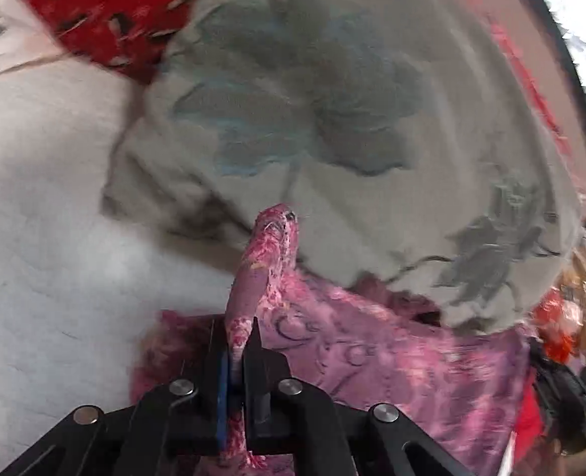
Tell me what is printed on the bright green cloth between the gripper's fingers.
The cloth is pinkish-purple, not green.
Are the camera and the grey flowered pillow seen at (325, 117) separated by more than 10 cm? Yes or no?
yes
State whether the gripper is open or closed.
Closed, pinching some cloth
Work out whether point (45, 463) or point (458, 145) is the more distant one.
point (458, 145)
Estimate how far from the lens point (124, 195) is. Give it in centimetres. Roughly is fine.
16
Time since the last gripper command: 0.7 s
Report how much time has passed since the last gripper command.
It has been 0.7 s since the last gripper command.
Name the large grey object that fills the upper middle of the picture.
A pillow with a flower pattern
